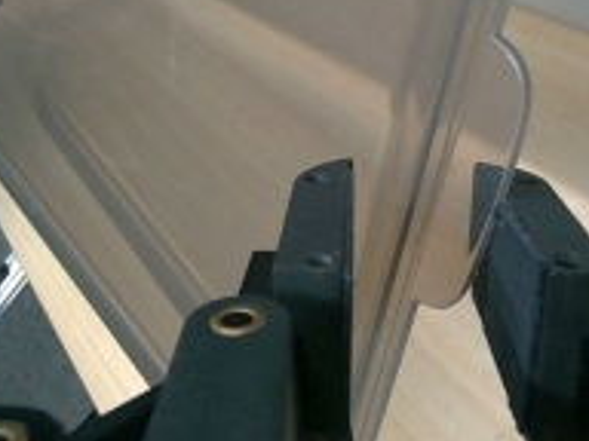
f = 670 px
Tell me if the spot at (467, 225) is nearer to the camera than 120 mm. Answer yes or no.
yes
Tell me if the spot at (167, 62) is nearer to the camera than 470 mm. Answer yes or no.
yes
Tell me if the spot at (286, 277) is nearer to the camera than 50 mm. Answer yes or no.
no
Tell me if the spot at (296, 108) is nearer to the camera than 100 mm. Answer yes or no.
no
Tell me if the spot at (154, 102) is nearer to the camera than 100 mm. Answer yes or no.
no
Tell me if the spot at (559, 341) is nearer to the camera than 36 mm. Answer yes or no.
no
